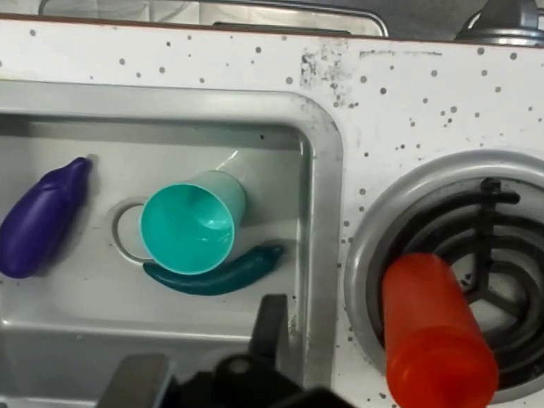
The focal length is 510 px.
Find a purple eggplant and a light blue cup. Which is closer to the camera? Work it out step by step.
Purple eggplant: at (36, 223), depth ≈ 31.7 cm
Light blue cup: at (192, 213), depth ≈ 27.5 cm
Depths: 27.5 < 31.7
Answer: light blue cup
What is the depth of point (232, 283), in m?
0.326
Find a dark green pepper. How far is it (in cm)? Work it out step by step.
Location: (236, 274)
Opposite edges: (158, 282), (276, 264)
Size in the image = sqrt((276 - 158)^2 + (282 - 264)^2) = 119 px
Real size ≈ 7.7 cm
Distance from the camera = focal length * real size / size in the image = 510 * 7.7 / 119 = 33.0 cm
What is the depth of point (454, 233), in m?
0.238
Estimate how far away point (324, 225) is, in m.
0.254
